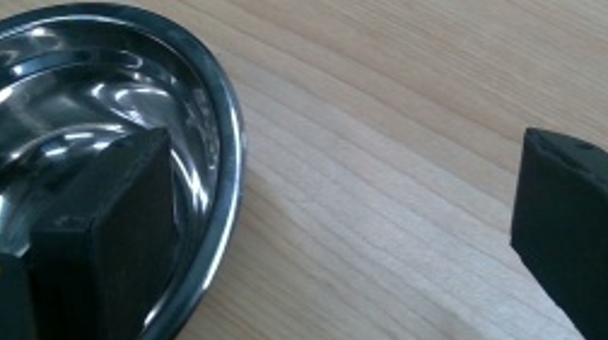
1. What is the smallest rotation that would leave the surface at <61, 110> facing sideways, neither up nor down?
43 degrees
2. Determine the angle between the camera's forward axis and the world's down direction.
29 degrees
